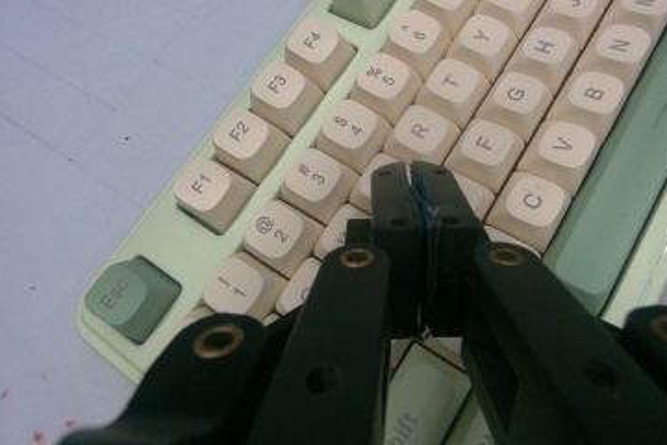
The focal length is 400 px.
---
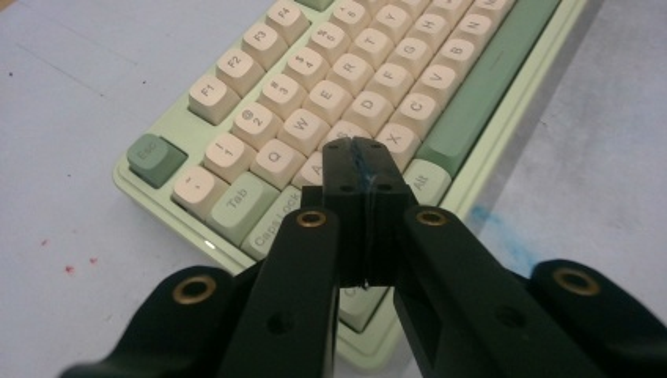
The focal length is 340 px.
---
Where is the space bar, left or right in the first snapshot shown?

right

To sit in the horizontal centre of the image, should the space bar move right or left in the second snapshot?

left

